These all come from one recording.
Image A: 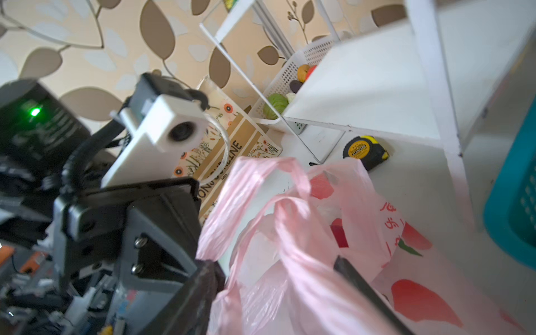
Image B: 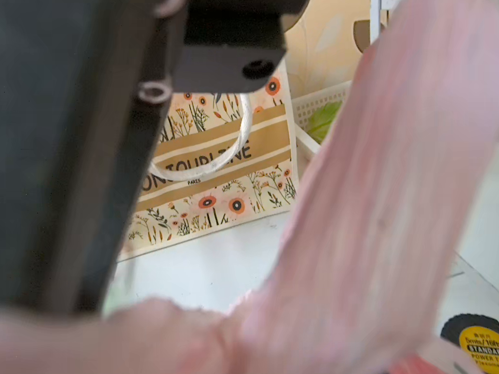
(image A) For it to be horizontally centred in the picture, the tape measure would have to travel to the left.
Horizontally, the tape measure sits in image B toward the right.
